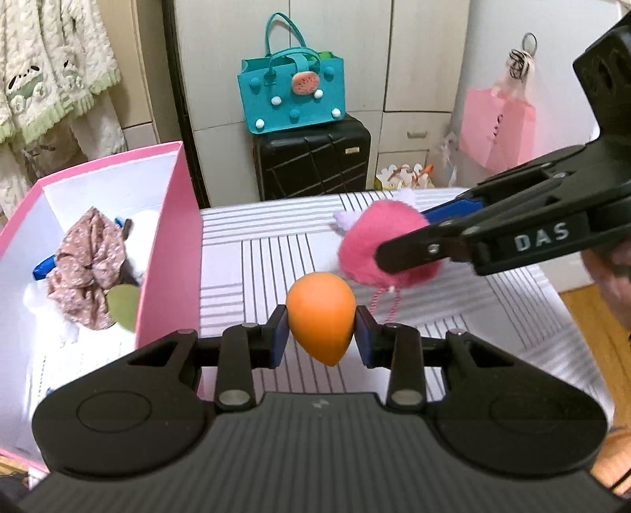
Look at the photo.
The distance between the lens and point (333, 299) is 5.6 inches.
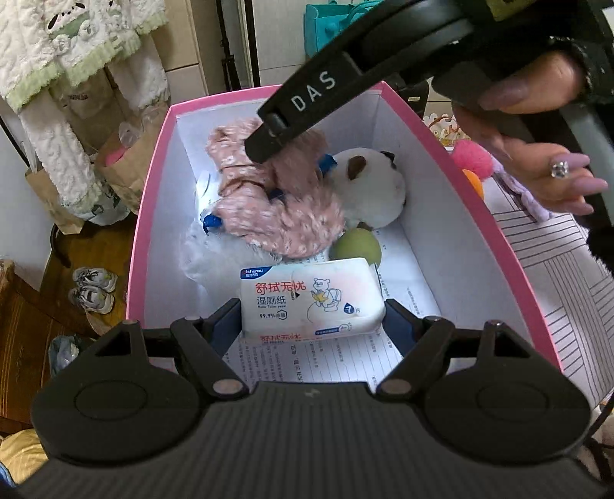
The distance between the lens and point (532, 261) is 9.9 inches.
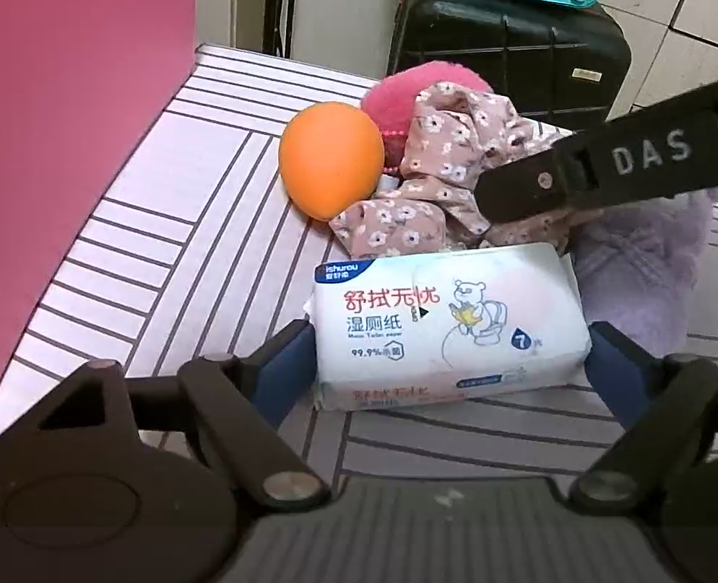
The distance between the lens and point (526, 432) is 6.3 inches.
